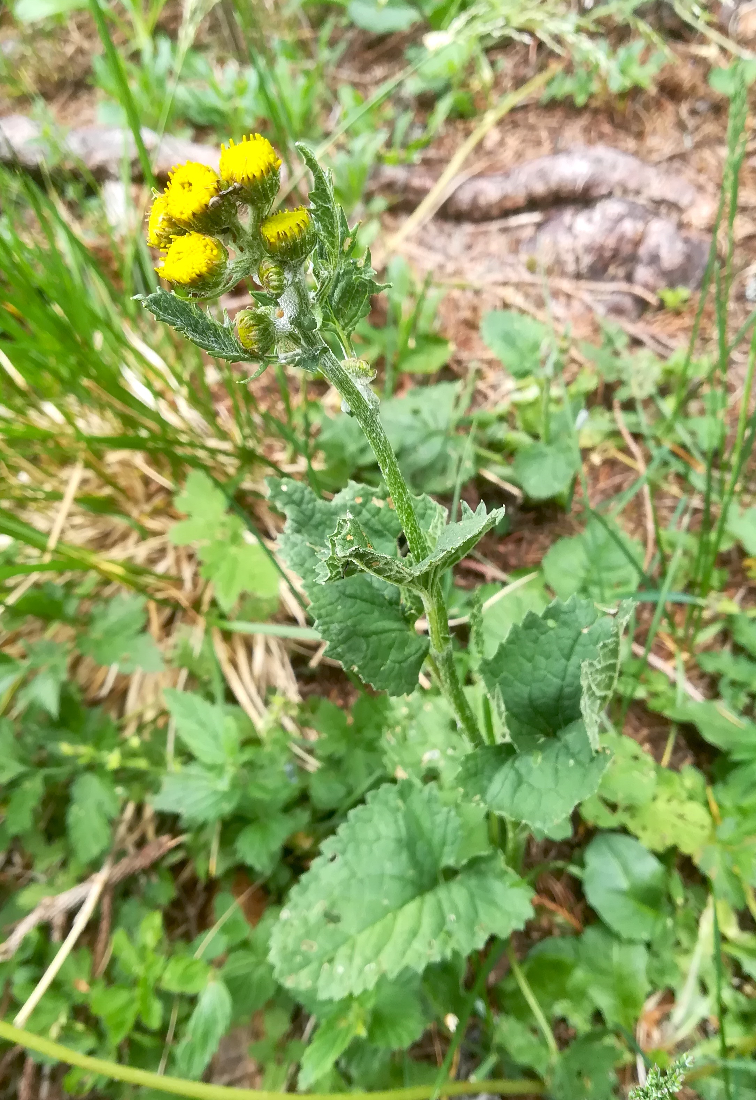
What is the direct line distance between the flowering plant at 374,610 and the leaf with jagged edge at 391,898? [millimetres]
approx 80 mm
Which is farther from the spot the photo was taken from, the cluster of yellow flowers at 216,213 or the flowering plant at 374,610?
I'd go with the flowering plant.
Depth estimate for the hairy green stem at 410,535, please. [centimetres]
Looks like 18.6 cm.
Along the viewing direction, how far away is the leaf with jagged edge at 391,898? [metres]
Maybe 0.224 m.
